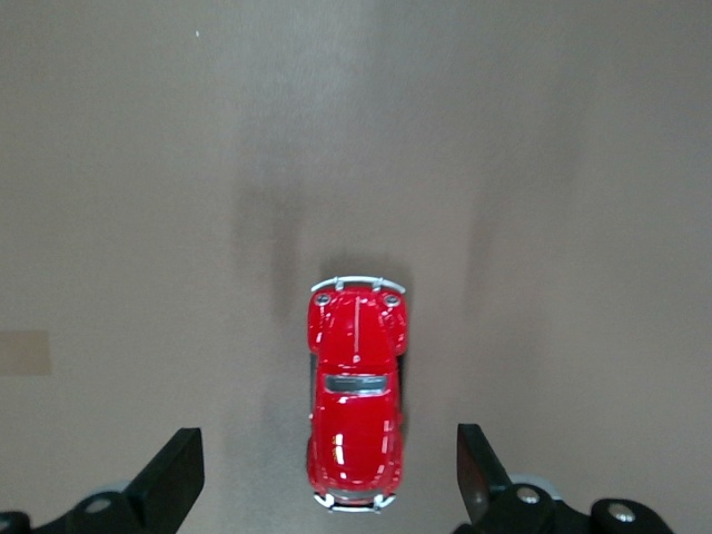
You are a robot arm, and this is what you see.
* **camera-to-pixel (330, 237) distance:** 8.2 in
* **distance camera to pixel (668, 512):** 9.1 in
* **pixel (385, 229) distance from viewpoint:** 8.2 in
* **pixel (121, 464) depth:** 8.7 in
